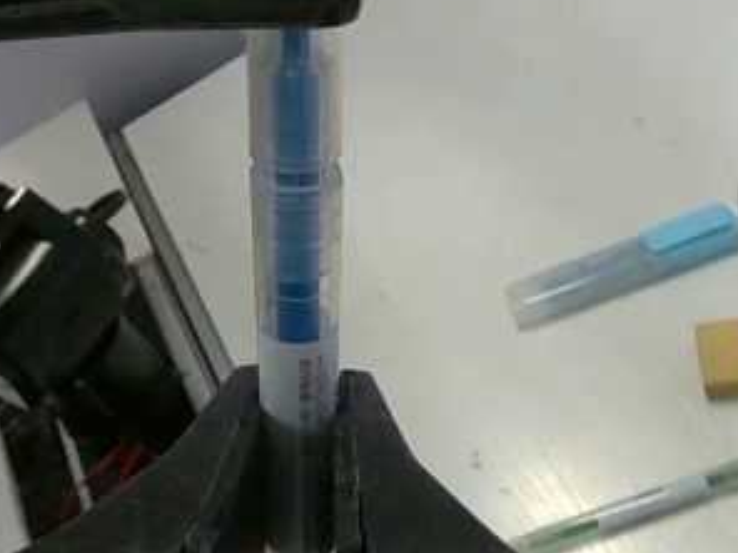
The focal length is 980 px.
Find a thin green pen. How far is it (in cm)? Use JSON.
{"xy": [669, 496], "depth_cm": 41.3}
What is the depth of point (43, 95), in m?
0.736
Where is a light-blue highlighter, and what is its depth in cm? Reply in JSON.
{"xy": [627, 265], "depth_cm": 48.1}
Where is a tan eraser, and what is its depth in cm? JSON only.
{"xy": [726, 357], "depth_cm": 43.2}
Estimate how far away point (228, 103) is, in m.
0.698
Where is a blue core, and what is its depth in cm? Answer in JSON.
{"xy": [290, 252], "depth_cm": 11.1}
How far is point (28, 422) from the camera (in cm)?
57.5
